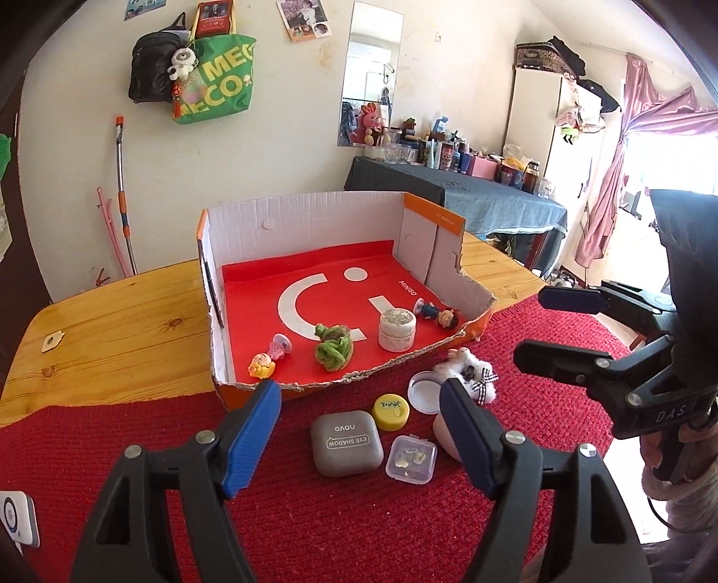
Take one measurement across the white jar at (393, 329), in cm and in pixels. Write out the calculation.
Actual size: about 3.5 cm
Opposite edges: (378, 329), (415, 331)
Apparent size = sqrt((415 - 378)^2 + (331 - 329)^2) = 37 px
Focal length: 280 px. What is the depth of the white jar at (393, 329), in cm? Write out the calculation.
Depth = focal length * actual size / apparent size = 280 * 3.5 / 37 = 26.5 cm
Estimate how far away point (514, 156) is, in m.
1.447
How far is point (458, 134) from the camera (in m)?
1.337
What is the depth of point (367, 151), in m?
1.234
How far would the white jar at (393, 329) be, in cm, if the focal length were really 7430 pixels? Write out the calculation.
Depth = focal length * actual size / apparent size = 7430 * 3.5 / 37 = 702.8 cm
